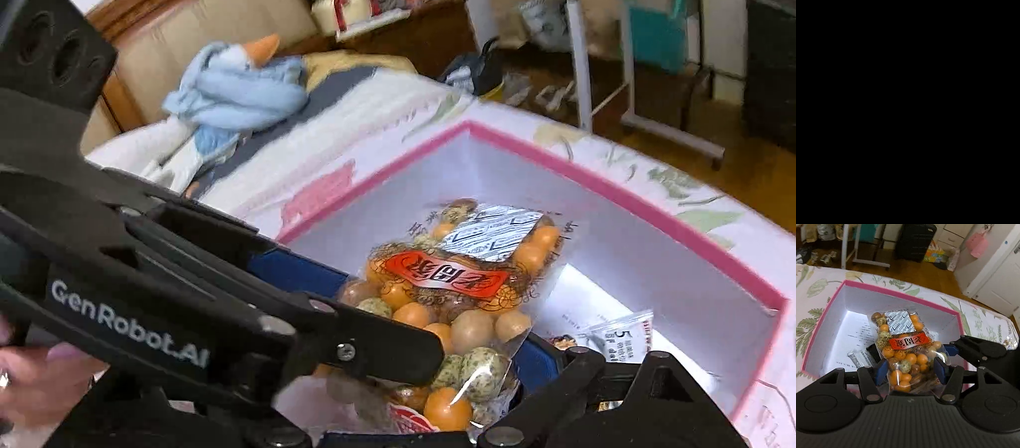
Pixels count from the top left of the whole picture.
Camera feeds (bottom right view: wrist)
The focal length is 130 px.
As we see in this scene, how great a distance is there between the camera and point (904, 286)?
453mm

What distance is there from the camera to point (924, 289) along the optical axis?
48.1cm

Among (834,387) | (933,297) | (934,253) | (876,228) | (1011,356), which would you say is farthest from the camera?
(934,253)

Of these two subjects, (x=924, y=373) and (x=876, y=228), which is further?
(x=876, y=228)

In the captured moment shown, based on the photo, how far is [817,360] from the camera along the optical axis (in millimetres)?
191

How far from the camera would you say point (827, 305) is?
0.20 meters

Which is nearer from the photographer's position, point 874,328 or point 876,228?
point 874,328

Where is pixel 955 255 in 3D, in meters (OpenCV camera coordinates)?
(0.627, -1.058, 1.379)

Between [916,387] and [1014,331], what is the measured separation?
30.40 inches

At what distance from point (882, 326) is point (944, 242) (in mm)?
1744

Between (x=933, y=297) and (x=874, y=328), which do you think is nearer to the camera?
(x=874, y=328)

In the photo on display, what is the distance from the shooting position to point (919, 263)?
4.664 feet

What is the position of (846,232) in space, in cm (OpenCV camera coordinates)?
(-38.5, -63.5, 52.9)

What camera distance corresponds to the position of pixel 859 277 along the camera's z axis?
409 mm

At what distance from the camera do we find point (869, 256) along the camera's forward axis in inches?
44.13

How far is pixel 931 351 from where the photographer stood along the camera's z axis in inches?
6.57

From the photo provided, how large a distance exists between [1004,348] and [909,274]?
50.05 inches

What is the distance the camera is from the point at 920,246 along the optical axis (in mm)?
1200

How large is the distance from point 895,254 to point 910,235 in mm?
314

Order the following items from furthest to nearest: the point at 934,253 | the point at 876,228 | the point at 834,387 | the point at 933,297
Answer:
the point at 934,253 > the point at 876,228 > the point at 933,297 > the point at 834,387

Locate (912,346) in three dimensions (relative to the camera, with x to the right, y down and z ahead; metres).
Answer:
(0.006, 0.013, 0.165)

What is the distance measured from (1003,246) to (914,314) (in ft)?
4.32

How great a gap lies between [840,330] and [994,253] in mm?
1390
